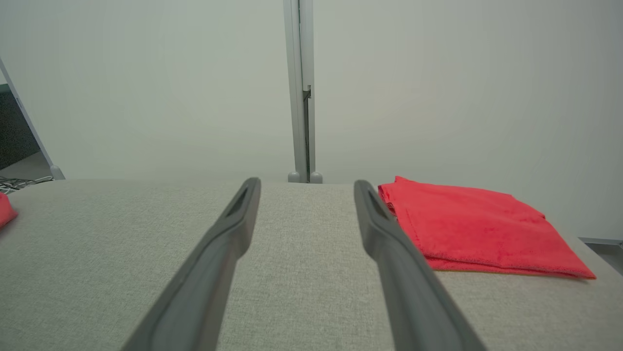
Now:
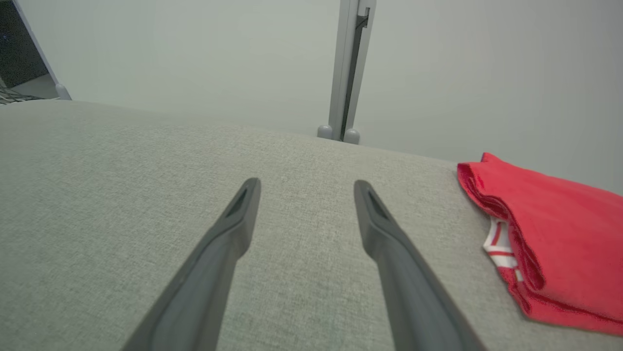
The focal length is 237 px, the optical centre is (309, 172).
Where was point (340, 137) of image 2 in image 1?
[307, 180]
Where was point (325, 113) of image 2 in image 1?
[291, 163]
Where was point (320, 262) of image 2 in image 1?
[283, 256]
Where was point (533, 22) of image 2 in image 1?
[423, 81]
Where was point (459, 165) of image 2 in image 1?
[378, 187]
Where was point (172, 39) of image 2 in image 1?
[160, 120]
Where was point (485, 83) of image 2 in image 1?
[404, 125]
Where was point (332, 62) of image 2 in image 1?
[290, 124]
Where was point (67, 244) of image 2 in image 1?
[117, 271]
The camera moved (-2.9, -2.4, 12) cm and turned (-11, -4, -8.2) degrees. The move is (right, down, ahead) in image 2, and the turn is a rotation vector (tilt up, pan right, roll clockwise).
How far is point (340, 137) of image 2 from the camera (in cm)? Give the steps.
Same point in image 1: (307, 180)
Lens distortion: small
Without the rotation = (307, 180) rotated by (11, 4, 8.2) degrees = (326, 135)
Disparity in x = 326 − 340 = -14 px
Pixels from centre = 326 − 309 = 17 px
Depth = (focal length × move right − pixels from centre × move ahead) ÷ disparity = (237 × (-2.9) − 17 × 12) ÷ (-14) = (-687.3 − 204) ÷ (-14) = -891.3 ÷ (-14) = 63.7 cm
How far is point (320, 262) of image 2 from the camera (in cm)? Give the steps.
Same point in image 1: (283, 256)
Lens distortion: small
Without the rotation = (283, 256) rotated by (11, 4, 8.2) degrees = (293, 204)
Disparity in y = 204 − 262 = -58 px
Pixels from centre = 204 − 172 = 32 px
Depth = (focal length × move down − pixels from centre × move ahead) ÷ disparity = (237 × (-2.4) − 32 × 12) ÷ (-58) = (-568.8 − 384) ÷ (-58) = -952.8 ÷ (-58) = 16.4 cm
